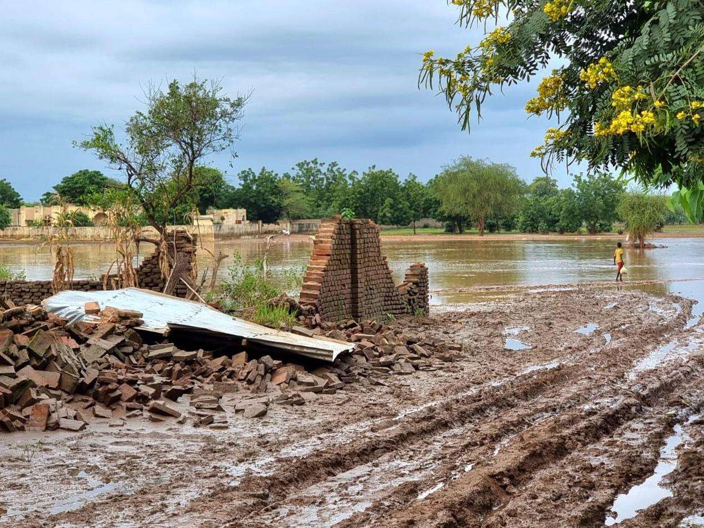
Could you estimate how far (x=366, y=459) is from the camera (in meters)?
7.17

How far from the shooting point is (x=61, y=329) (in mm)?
10492

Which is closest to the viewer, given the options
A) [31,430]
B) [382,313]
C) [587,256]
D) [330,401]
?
[31,430]

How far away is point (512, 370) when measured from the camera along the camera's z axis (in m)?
11.7

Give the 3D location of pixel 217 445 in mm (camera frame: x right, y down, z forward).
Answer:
(-1327, 1789, 7729)

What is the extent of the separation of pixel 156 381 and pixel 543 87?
5.89 m

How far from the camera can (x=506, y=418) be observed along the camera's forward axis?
861 centimetres

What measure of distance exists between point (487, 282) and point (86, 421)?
77.6 ft

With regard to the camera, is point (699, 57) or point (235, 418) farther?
point (235, 418)

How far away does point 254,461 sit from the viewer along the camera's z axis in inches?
280

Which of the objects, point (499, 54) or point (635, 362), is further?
point (635, 362)

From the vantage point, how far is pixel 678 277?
31902 millimetres

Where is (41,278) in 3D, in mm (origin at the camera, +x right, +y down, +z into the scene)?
(-12107, 561, 30596)

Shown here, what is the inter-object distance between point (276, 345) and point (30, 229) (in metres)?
65.2

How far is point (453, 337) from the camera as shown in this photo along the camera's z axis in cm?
1537

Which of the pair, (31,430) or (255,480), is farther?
(31,430)

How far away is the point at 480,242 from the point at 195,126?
54.9 meters

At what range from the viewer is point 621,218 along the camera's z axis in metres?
59.1

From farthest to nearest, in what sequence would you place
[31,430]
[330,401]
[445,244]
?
[445,244], [330,401], [31,430]

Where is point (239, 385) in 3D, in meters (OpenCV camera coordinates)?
(-1.46, 1.57, 10.19)

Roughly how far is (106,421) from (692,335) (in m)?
11.5

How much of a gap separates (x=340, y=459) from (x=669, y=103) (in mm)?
3999

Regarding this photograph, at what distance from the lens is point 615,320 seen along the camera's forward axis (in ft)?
58.8
